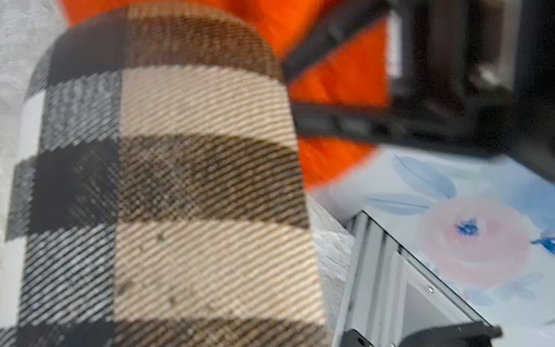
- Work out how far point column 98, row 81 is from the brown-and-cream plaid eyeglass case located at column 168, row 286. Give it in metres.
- about 0.045 metres
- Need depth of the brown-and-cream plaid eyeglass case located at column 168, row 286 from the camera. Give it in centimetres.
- about 7.1 centimetres
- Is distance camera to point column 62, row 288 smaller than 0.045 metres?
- no
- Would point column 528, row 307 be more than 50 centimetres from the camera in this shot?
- yes
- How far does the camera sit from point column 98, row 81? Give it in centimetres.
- about 9.2 centimetres
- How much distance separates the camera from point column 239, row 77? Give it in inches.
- about 3.9 inches
